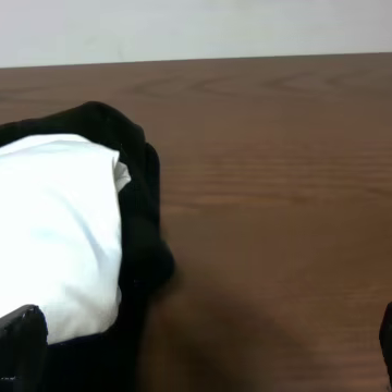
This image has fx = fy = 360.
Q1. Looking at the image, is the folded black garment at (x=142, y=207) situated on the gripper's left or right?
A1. left

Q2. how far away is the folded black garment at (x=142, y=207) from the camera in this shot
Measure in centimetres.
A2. Close to 23.9 centimeters.

